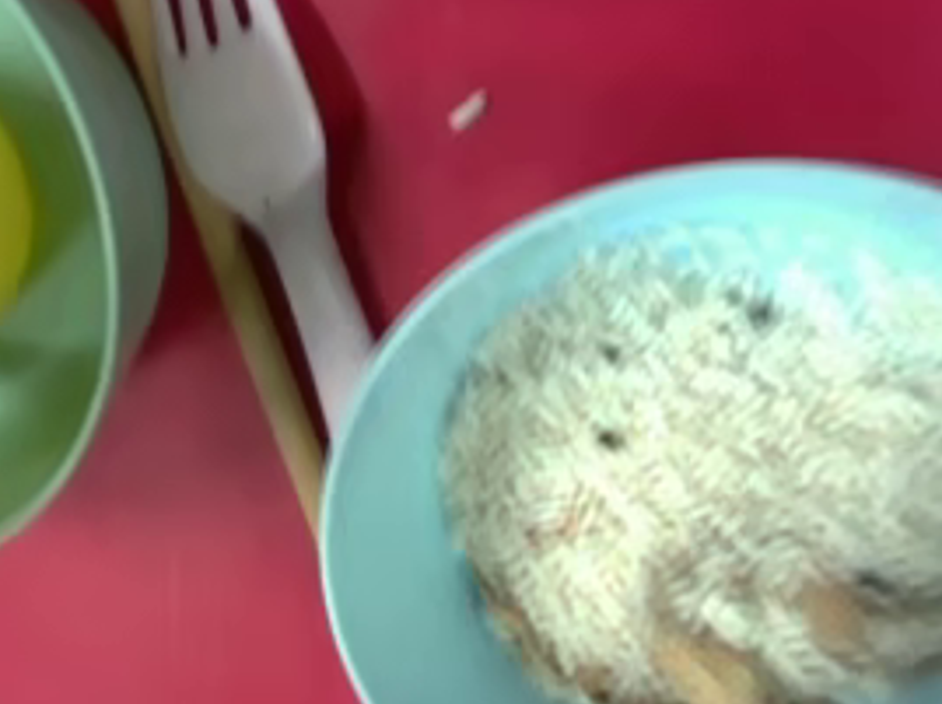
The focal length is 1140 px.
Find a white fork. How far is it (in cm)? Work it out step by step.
Pixel: (239, 103)
Opposite edges: (208, 190), (323, 147)
Size in the image = sqrt((323 - 208)**2 + (190 - 147)**2) = 123 px
True size ~ 2.2 cm
Distance = focal length * true size / size in the image = 1140 * 2.2 / 123 = 20.4 cm
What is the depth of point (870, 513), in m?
0.174
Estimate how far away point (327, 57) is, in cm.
19.3
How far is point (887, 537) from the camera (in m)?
0.175
